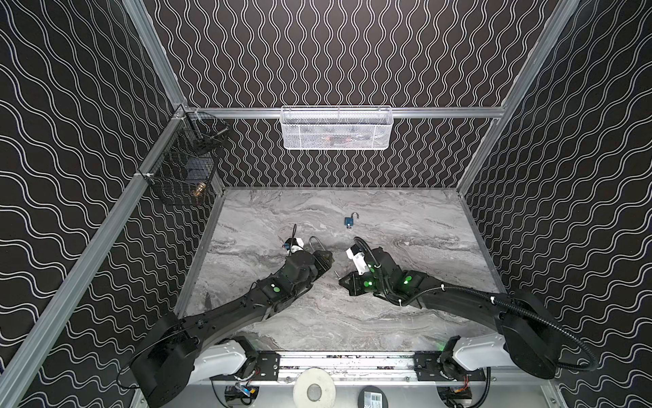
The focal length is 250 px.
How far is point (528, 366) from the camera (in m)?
0.45
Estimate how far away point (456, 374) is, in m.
0.66
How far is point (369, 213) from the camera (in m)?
1.15
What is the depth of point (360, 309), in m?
0.87
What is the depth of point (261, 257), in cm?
100.0
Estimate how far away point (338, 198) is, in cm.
119.3
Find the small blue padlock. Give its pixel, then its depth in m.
(348, 222), 1.090 m
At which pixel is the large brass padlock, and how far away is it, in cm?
(309, 245), 105.7 cm
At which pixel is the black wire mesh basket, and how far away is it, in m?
(183, 173), 0.936 m
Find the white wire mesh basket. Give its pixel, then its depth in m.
(319, 129), 0.616 m
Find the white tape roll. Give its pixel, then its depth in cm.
(318, 376), 73.8 cm
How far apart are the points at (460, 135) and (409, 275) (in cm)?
72.6
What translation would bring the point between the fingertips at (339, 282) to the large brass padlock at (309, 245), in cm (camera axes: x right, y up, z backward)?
-11.3, 9.0, -24.1
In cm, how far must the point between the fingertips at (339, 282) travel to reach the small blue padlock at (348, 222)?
33.5
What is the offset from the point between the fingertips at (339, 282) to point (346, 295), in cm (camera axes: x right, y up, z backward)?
2.9, -7.2, -8.8
